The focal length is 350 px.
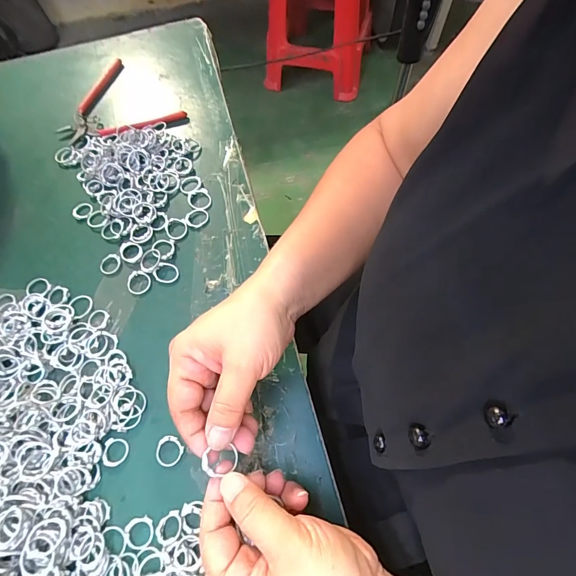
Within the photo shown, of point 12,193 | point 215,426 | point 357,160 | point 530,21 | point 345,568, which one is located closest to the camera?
point 530,21

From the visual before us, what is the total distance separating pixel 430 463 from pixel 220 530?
12.3 cm

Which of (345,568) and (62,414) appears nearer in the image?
(345,568)

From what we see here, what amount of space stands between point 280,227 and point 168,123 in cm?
81.2

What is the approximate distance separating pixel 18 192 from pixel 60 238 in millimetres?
85

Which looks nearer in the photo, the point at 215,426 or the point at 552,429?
the point at 552,429

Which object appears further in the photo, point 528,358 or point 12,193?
point 12,193

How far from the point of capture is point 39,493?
0.253 meters

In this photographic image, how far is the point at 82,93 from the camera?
43.7 cm

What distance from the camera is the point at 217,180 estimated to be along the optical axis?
0.379 metres

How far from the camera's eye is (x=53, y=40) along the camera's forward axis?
62.23 inches

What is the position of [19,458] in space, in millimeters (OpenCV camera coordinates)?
(-203, 128, 266)

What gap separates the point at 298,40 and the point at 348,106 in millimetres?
434

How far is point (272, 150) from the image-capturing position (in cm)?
131.8

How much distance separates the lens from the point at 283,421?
28.1 cm

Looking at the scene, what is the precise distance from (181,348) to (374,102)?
1516 millimetres

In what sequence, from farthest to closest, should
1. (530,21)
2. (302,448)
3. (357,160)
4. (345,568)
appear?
(357,160) → (302,448) → (345,568) → (530,21)

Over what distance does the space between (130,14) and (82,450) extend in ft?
6.445

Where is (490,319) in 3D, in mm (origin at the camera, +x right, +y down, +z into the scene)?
(90, 14, 156)

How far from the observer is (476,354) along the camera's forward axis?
0.158 meters

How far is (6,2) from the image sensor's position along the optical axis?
134.7cm

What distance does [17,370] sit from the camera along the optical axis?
0.300 m

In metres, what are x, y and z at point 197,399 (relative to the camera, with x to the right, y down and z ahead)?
(-0.057, 0.070, 0.222)
